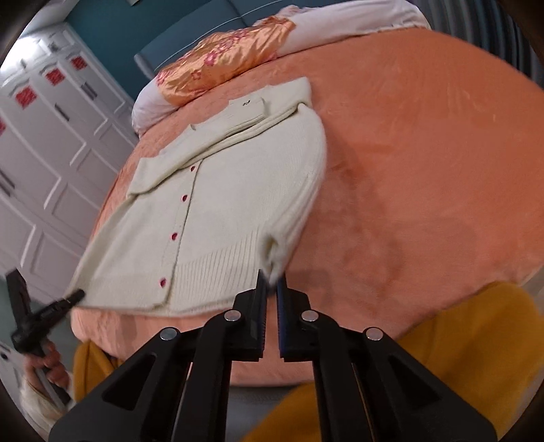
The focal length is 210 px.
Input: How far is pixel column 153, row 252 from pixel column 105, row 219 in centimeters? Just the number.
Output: 49.1
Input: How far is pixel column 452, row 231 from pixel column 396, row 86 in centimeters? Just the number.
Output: 31.4
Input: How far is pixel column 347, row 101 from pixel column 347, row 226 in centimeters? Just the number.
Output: 25.9
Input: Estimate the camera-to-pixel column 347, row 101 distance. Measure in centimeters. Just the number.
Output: 31.7
